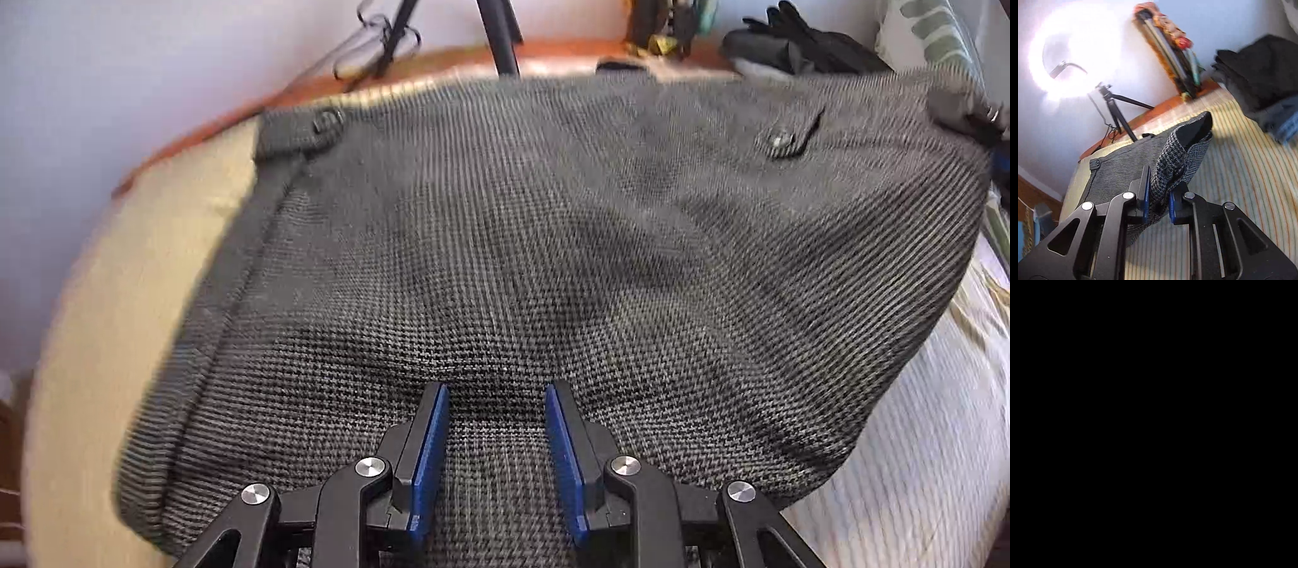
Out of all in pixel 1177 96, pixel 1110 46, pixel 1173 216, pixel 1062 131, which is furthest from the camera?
pixel 1062 131

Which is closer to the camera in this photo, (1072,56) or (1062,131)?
(1072,56)

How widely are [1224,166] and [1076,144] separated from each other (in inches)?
25.77

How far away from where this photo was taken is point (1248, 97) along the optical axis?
170 mm

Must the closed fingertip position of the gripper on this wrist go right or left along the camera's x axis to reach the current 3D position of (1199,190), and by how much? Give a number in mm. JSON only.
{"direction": "right", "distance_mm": 64}

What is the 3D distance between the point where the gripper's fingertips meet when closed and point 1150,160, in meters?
0.09

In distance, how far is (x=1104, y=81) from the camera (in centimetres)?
37.7

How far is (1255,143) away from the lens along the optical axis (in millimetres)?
171

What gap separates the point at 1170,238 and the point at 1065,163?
83.9cm

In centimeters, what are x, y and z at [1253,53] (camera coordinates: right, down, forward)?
(19.1, -16.8, 16.8)

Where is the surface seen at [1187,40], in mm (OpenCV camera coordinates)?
(72, -234, 247)

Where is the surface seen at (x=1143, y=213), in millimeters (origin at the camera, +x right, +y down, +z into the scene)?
(-8, 42, 68)

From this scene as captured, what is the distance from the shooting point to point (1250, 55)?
170 millimetres

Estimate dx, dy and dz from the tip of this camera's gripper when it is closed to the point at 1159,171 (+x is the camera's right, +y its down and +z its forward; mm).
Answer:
(3, -9, -30)

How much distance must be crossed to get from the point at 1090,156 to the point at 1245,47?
0.65 m

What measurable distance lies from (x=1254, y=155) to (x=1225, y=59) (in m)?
0.20

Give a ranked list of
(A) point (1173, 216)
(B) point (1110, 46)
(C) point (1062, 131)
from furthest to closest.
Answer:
(C) point (1062, 131) → (B) point (1110, 46) → (A) point (1173, 216)

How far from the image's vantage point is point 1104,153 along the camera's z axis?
0.45m

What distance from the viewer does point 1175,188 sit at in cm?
8.9

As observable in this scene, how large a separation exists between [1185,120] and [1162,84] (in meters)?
0.16

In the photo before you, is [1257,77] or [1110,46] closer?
[1257,77]

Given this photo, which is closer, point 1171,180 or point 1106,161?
point 1171,180

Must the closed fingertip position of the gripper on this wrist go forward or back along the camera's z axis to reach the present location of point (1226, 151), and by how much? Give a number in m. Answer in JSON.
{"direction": "forward", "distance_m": 0.068}

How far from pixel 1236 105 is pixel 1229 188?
176 millimetres

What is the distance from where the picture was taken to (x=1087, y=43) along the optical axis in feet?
0.86

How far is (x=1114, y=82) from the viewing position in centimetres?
38.5

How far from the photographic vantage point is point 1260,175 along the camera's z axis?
0.14 meters
